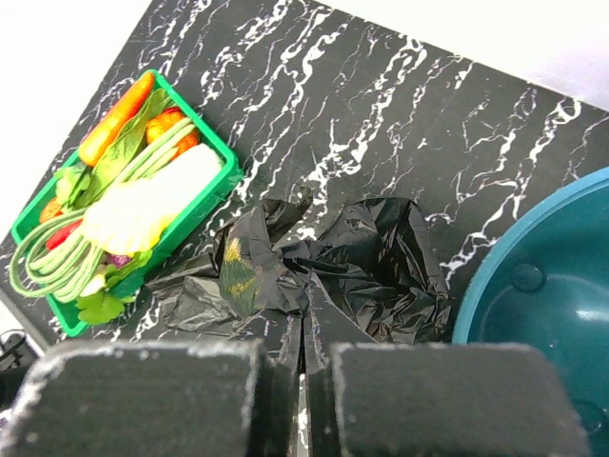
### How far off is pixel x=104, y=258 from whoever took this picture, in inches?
Looks like 22.3 inches.

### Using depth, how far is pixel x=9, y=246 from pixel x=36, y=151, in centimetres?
Around 19.4 centimetres.

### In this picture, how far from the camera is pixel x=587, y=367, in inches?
I'd say 15.8 inches.

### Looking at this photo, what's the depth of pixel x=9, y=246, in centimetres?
Pixel x=9, y=246 sits about 72.7 centimetres away.

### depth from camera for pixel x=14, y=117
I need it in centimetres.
It's roughly 65.9 centimetres from the lens.

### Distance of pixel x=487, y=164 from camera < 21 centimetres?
no

